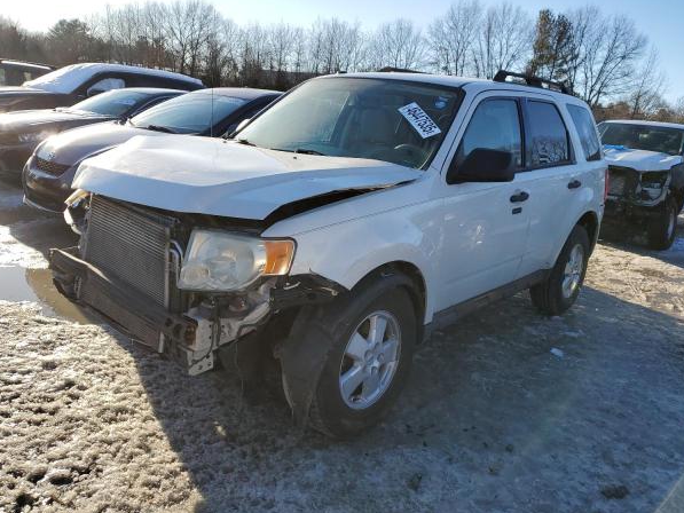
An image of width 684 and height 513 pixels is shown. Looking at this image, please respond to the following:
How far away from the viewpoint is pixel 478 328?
15.8 feet

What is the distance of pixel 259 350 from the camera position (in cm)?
277

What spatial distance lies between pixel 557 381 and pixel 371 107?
225 centimetres

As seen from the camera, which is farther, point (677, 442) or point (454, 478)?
point (677, 442)

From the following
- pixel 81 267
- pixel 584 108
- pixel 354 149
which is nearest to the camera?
pixel 81 267

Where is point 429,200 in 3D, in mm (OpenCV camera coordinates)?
(478, -305, 3201)

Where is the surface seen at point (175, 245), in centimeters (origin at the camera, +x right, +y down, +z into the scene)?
(-72, -5, 255)

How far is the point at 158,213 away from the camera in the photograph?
2653mm

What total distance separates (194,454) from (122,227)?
115 cm

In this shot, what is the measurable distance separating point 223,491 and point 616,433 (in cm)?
227

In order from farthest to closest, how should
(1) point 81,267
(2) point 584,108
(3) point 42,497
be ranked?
(2) point 584,108 > (1) point 81,267 > (3) point 42,497

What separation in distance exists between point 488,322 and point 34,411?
3.46 m

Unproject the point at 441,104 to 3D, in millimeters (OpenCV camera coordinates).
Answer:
(625, -951, 3659)

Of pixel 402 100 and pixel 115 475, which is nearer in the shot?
pixel 115 475

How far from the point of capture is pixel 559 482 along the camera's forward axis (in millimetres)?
2863

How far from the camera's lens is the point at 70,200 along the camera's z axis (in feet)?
11.4

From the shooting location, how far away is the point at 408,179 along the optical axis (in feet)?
10.2

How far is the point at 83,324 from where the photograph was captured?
408 centimetres

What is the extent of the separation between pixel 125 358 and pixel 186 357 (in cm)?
134

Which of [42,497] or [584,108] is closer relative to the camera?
[42,497]

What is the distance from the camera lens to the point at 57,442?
276 cm

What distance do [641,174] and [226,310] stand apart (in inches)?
315

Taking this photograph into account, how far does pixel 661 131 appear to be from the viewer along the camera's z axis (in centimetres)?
1007
